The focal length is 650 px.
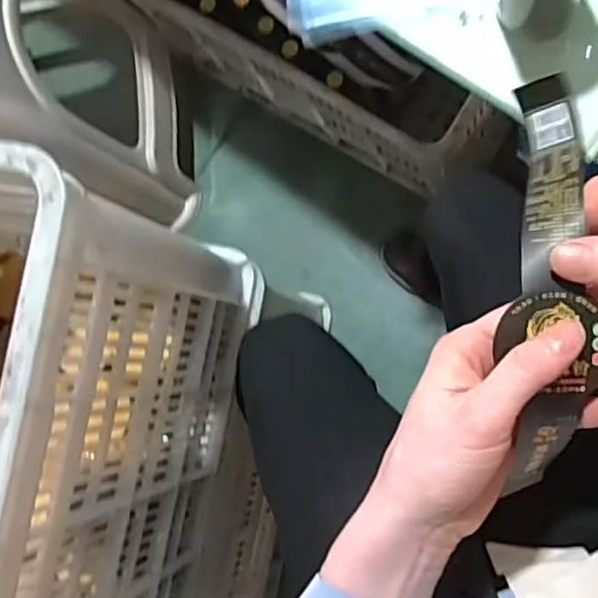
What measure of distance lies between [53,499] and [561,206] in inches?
16.47

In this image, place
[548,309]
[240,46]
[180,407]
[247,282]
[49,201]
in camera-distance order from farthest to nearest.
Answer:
1. [240,46]
2. [247,282]
3. [180,407]
4. [49,201]
5. [548,309]

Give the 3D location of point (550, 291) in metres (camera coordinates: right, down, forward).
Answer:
(0.122, -0.004, 0.301)

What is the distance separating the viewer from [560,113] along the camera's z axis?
32.7 centimetres

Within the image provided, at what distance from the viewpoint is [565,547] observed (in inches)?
18.02

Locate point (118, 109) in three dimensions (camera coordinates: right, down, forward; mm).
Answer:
(-333, -361, 1325)

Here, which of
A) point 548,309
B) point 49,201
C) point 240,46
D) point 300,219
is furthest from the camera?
point 300,219

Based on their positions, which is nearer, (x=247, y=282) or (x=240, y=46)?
(x=247, y=282)

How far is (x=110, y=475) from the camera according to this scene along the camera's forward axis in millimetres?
594

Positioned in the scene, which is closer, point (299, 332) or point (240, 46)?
point (299, 332)

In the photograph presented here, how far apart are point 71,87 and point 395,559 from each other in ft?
3.950

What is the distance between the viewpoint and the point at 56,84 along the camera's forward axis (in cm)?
129.5

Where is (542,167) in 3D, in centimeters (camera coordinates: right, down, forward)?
(12.9, -6.9, 33.0)

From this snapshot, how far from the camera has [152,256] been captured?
2.215ft

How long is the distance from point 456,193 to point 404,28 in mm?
143

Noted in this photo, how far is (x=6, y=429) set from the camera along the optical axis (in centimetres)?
44.2

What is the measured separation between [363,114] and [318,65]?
0.130 m

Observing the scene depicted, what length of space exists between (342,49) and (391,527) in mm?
753

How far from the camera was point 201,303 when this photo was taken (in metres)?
0.686

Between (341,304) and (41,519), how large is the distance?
0.659m

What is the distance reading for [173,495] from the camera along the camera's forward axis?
684 mm

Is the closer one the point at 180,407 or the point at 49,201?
the point at 49,201

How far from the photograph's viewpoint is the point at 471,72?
49.6 centimetres
